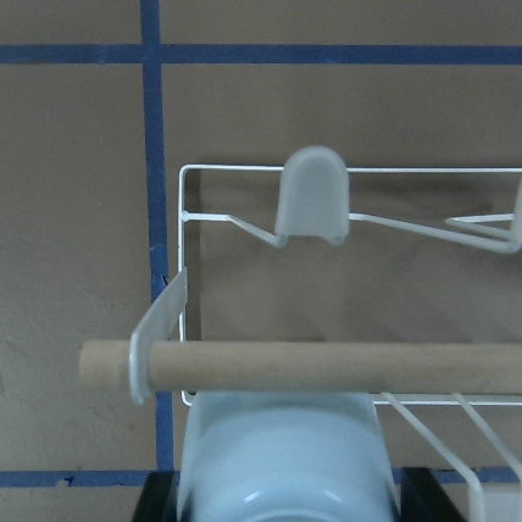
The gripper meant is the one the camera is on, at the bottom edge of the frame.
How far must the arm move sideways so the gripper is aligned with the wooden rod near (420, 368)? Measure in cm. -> Right by 3.5 centimeters.
